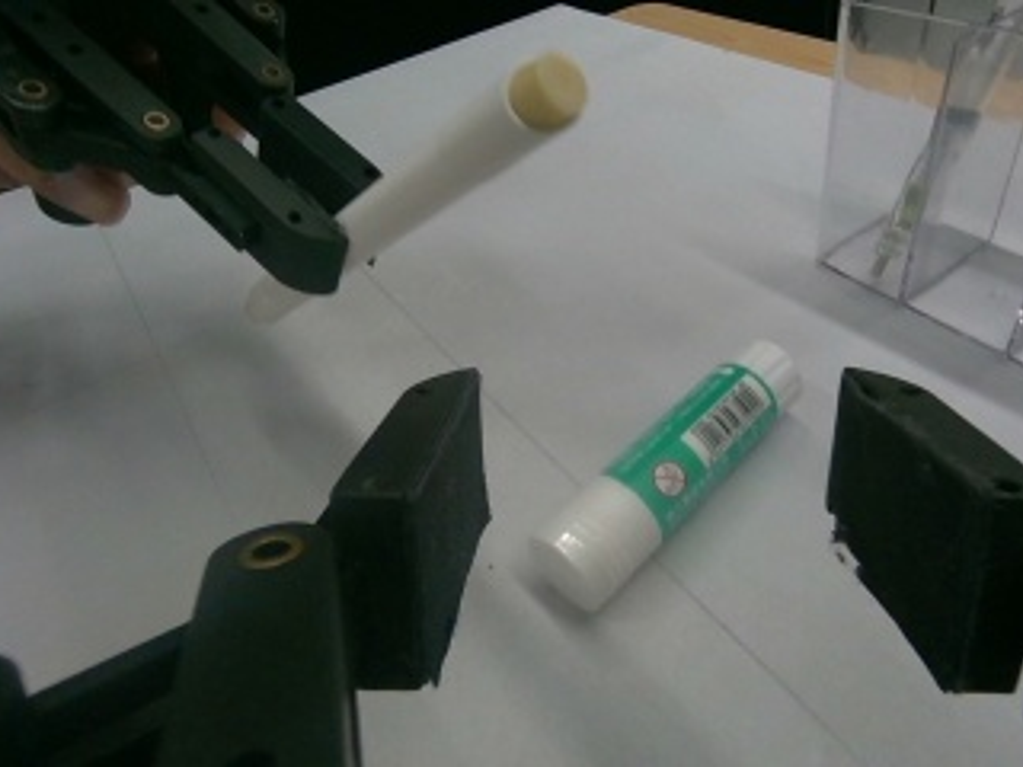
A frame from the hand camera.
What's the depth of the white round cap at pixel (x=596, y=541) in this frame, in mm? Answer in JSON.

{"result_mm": 175}

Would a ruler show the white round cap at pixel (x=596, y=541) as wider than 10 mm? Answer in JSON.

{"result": true}

